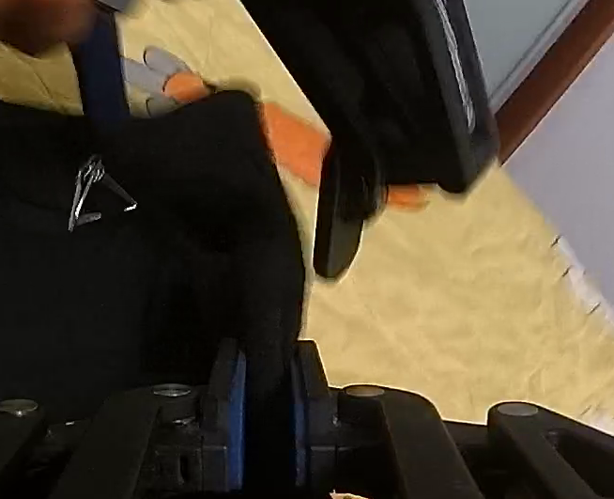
<question>What depth does the camera see the point at x=304, y=187 at? Roughly is fine.</question>
<answer>39 centimeters</answer>
<question>Estimate depth: the point at x=306, y=51. Roughly is fine.</question>
<answer>17 centimeters</answer>
<question>From this vantage point, how far off is the point at x=464, y=308? Roughly is fine.</question>
<answer>41 centimeters</answer>
<question>Which one is deeper in the image, the point at x=397, y=370 or the point at x=594, y=195?</question>
<answer>The point at x=594, y=195</answer>
